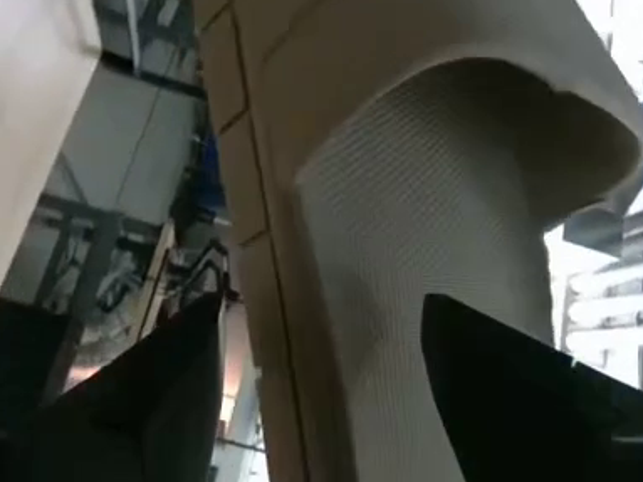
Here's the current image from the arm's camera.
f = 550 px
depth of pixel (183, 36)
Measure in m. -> roughly 3.279 m
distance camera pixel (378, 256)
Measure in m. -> roughly 0.124 m
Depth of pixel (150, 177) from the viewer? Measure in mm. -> roughly 4529 mm
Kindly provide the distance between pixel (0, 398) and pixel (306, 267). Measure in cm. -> roughly 270.9 cm
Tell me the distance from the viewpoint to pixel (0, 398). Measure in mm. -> roughly 2324 mm
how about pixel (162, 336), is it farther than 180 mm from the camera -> nope
